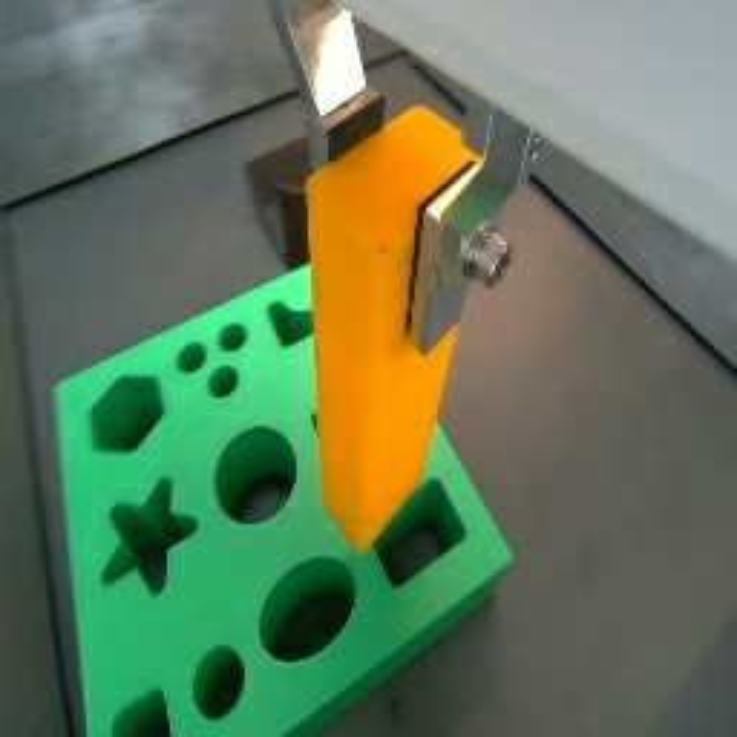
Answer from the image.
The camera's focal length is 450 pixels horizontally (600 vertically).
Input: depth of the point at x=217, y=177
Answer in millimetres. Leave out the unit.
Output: 524
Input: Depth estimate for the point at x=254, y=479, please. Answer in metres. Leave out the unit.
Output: 0.336
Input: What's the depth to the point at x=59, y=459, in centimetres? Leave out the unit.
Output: 35.1
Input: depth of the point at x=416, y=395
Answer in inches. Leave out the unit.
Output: 6.9
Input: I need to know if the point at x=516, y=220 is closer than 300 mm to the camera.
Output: No.
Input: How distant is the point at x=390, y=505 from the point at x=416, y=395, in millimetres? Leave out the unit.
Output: 63
